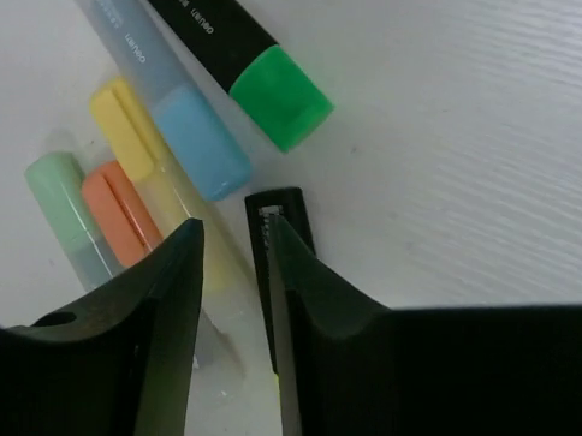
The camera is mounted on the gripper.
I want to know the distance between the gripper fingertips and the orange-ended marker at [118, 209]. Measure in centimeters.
approximately 7.4 cm

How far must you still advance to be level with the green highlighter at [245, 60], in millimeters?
approximately 61 mm

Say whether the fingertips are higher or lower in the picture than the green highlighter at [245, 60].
lower

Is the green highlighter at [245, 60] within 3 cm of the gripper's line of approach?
yes

